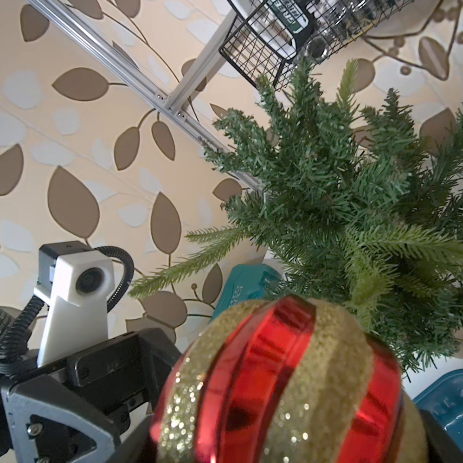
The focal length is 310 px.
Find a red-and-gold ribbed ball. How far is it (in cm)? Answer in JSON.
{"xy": [287, 434], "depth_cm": 6.9}
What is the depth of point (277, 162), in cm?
22.6
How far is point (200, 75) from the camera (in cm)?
67.0
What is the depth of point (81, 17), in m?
0.714
